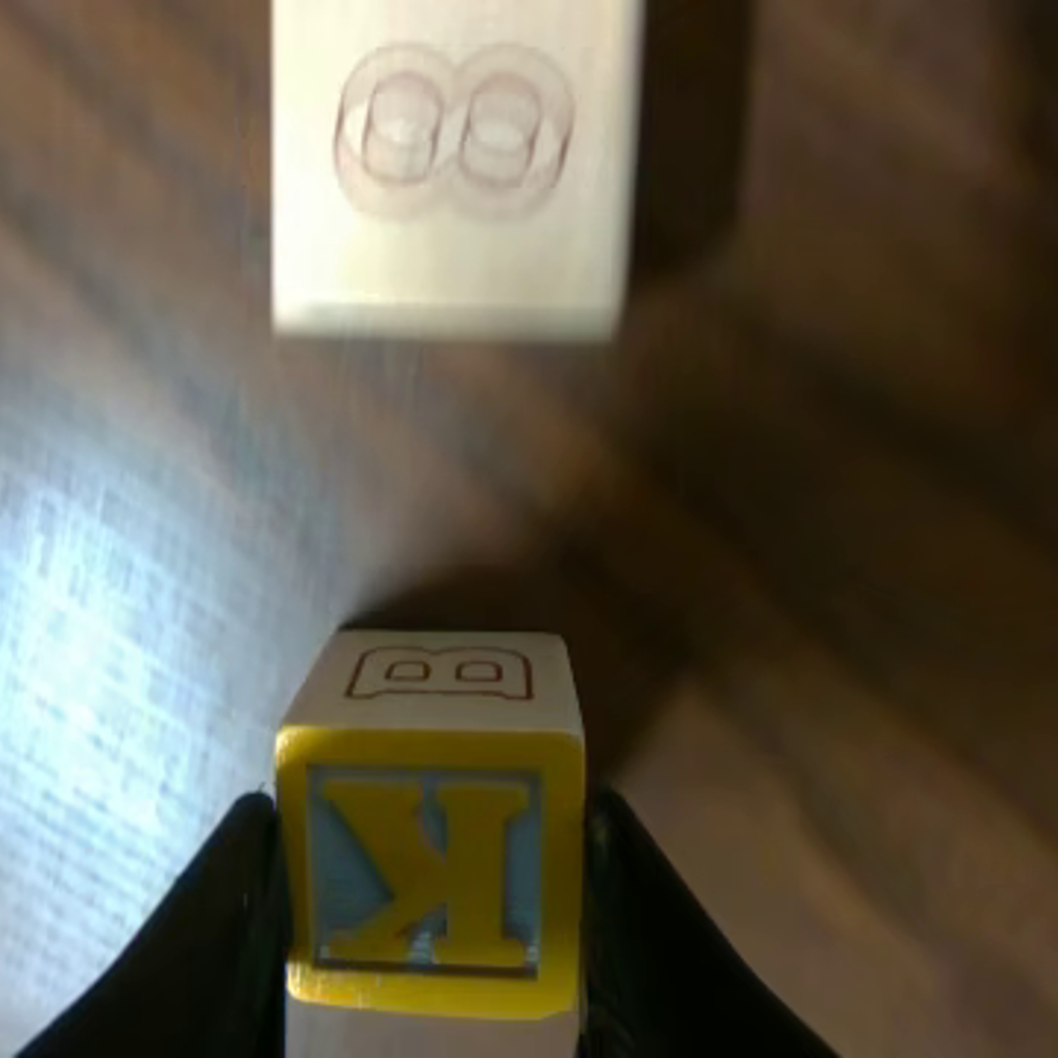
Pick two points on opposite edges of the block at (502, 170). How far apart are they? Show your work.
Actual size: about 2.9 cm
Edges: (274, 170), (633, 170)
Apparent size = 633 - 274 = 359 px
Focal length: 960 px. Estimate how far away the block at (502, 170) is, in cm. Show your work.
Depth = focal length * actual size / apparent size = 960 * 2.9 / 359 = 7.8 cm
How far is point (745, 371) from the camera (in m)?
0.11
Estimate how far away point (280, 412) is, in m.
0.11
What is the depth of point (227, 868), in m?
0.08
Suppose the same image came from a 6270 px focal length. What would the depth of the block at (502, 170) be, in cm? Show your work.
Depth = focal length * actual size / apparent size = 6270 * 2.9 / 359 = 50.6 cm
